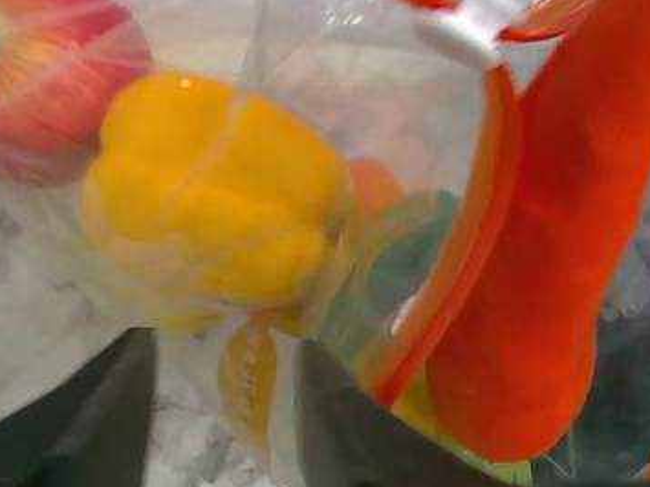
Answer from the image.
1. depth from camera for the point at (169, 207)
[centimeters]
approximately 20.5 centimeters
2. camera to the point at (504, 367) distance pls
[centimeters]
approximately 16.6 centimeters
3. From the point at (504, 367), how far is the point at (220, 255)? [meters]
approximately 0.088 meters
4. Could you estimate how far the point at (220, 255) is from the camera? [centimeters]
approximately 21.1 centimeters
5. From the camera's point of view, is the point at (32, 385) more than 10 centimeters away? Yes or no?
yes
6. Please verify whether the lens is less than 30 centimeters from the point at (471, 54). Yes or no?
yes
